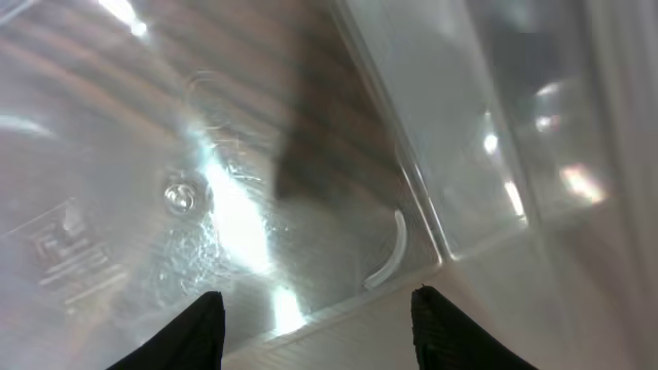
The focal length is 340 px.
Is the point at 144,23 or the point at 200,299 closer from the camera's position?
the point at 200,299

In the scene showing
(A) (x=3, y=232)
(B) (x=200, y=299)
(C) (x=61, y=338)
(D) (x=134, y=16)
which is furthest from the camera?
(C) (x=61, y=338)

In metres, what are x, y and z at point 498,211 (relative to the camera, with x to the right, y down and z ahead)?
(0.069, 0.011, 0.137)

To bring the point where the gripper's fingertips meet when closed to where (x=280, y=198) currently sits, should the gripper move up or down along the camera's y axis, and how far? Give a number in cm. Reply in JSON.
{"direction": "up", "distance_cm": 2.8}

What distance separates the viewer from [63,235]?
14.0 cm

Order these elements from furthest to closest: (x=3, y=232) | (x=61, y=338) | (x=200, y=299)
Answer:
(x=61, y=338) → (x=3, y=232) → (x=200, y=299)

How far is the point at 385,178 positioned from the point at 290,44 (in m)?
0.060

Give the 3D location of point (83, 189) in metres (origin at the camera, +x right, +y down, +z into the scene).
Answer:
(-0.099, 0.002, 0.133)

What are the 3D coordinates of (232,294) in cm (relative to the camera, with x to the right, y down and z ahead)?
(-4.5, 5.0, 15.1)

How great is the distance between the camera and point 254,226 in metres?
0.139

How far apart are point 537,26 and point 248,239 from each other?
13.4 centimetres

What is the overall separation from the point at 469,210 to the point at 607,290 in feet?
0.267

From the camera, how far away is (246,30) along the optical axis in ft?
0.370

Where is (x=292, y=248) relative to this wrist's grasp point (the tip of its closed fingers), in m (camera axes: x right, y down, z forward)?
(-0.016, -0.007, 0.048)

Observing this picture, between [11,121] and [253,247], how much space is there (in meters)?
0.101

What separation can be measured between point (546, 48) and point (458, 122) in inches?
1.50

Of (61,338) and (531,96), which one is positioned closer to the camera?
(531,96)

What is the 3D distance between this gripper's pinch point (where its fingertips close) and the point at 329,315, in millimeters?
67

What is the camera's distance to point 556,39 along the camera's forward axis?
114 millimetres

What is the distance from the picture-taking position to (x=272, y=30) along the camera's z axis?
0.370 ft

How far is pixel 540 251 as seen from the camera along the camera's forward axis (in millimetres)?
144

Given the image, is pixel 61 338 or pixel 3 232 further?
pixel 61 338

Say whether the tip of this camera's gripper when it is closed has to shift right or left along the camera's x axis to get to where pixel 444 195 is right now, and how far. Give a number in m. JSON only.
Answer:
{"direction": "right", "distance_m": 0.047}

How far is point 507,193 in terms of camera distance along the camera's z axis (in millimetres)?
135

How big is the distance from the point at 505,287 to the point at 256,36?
14.8 centimetres

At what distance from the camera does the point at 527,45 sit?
11.5 centimetres

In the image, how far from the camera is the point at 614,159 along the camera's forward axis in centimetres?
13.0
